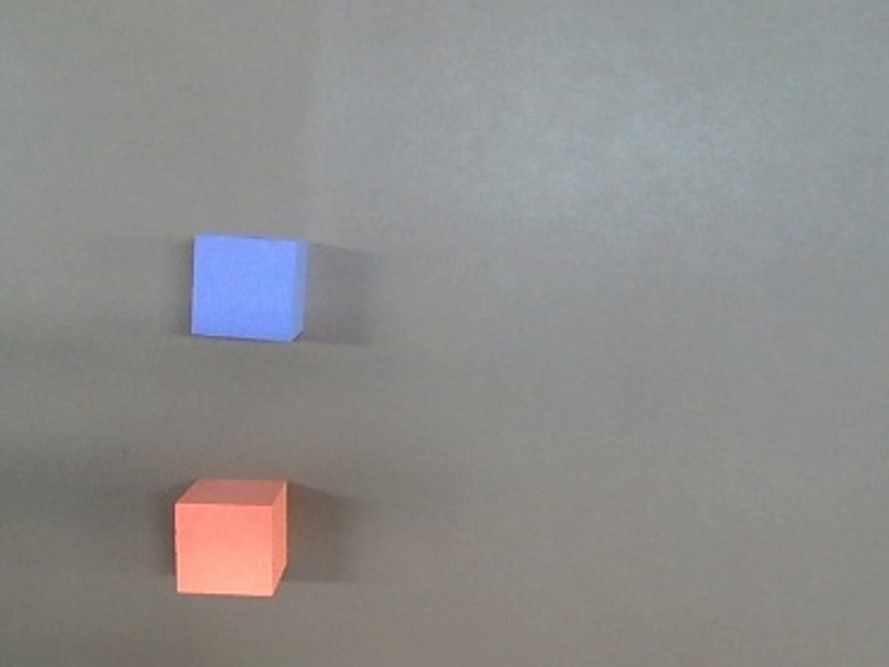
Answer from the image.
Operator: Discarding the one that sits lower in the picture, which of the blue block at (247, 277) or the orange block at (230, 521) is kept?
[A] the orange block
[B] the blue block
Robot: B
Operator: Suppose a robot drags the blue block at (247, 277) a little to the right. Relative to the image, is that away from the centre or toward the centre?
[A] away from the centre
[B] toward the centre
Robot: B
